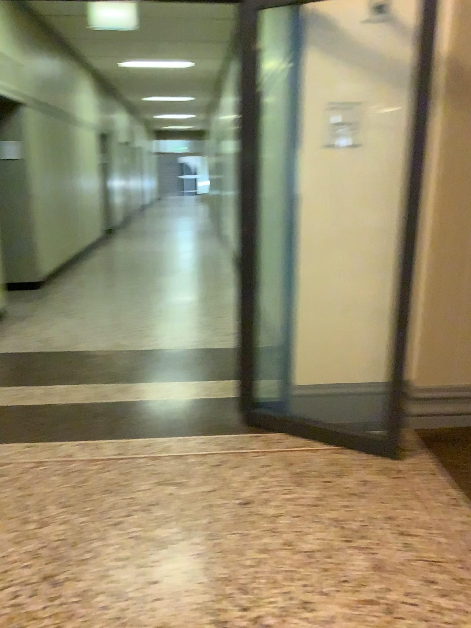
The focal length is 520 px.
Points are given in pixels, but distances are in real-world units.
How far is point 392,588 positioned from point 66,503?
1.42 meters

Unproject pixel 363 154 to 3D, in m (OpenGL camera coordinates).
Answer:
(0.70, 0.83, -2.84)

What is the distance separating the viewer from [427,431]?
120 inches

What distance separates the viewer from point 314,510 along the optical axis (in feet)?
7.59

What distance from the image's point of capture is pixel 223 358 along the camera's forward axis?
4.15m

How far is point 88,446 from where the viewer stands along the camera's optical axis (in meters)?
2.84

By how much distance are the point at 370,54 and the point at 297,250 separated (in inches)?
42.5

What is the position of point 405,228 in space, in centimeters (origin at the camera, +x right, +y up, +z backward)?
(91, 42, -279)

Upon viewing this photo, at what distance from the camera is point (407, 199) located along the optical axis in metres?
2.54

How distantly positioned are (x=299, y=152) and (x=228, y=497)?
1797mm

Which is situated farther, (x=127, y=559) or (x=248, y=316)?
(x=248, y=316)

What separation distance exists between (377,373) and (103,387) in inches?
72.5

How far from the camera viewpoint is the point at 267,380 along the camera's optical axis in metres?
3.11

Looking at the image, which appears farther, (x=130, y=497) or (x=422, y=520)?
(x=130, y=497)

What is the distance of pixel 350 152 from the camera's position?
283 cm

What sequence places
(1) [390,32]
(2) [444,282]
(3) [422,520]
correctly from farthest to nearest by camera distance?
1. (2) [444,282]
2. (1) [390,32]
3. (3) [422,520]

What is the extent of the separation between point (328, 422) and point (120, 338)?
2229 mm

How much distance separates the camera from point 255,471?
262 cm

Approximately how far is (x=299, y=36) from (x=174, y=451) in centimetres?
226

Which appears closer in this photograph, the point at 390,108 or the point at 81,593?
the point at 81,593

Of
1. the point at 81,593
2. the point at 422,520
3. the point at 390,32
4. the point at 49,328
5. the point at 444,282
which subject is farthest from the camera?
the point at 49,328

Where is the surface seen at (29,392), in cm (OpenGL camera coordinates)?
(-138, -57, -350)

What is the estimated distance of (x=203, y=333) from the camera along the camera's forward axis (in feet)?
15.5
